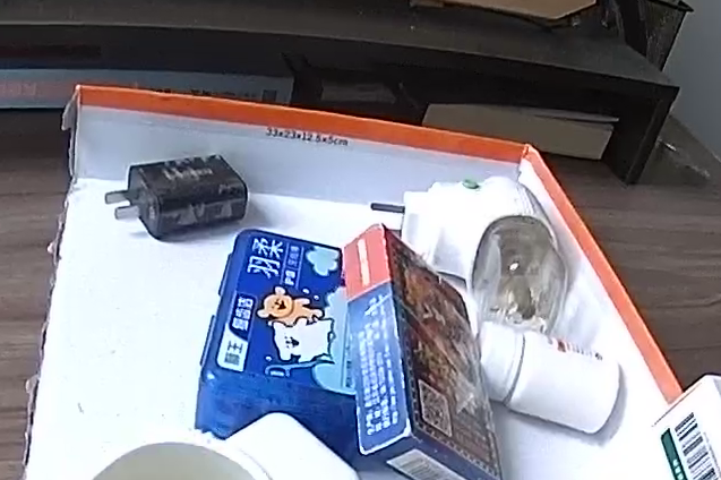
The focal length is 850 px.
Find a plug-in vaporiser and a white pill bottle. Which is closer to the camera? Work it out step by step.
Plug-in vaporiser: pixel (482, 243), depth ~ 34.9 cm
White pill bottle: pixel (550, 379), depth ~ 31.2 cm
Depths: 31.2 < 34.9
Closer to the camera: white pill bottle
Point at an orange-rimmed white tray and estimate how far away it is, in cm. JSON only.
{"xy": [131, 323], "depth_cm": 33.1}
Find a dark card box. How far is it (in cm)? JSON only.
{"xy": [420, 379], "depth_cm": 26.6}
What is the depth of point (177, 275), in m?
0.358
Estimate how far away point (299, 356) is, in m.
0.285
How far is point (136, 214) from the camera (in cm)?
37.1
